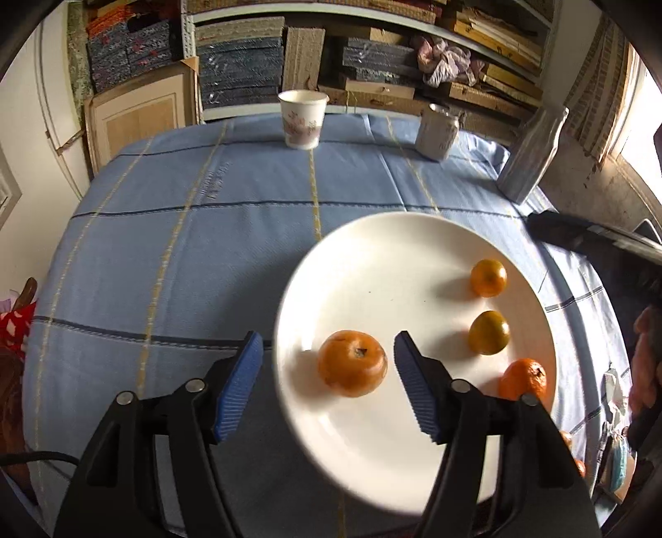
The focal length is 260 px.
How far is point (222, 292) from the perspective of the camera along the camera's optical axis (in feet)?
0.684

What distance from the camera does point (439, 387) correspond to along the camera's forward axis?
0.074m

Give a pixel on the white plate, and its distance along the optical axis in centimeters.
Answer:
[372, 257], 22.3 centimeters

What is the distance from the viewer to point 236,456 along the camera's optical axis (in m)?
0.136

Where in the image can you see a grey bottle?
(533,155)

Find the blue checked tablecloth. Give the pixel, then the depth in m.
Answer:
[207, 248], 0.234 m

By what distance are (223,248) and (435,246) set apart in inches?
8.32

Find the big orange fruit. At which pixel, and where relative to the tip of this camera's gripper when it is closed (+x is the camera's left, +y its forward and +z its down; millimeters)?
(353,363), offset (-15, 9, 17)

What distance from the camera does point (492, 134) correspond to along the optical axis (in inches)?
42.63

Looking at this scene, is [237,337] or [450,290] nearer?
[237,337]

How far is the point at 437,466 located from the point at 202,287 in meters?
0.242

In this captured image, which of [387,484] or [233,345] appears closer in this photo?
[387,484]

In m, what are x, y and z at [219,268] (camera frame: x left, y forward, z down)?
(0.100, 0.222, -0.004)

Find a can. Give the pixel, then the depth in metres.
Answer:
(437, 133), 0.341 metres

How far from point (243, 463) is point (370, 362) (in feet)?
0.382

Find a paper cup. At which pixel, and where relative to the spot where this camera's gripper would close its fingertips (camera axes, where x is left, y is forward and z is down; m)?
(302, 119), offset (0.035, 0.182, -0.251)

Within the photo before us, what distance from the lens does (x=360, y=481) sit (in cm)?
11.0

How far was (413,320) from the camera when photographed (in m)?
0.201

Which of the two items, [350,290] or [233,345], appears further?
[350,290]

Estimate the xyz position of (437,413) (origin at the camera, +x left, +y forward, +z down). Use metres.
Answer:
(-0.034, 0.064, 0.043)

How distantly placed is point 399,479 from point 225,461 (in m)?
0.119

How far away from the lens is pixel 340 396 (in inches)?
6.26

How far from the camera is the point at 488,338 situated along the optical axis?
0.167 meters
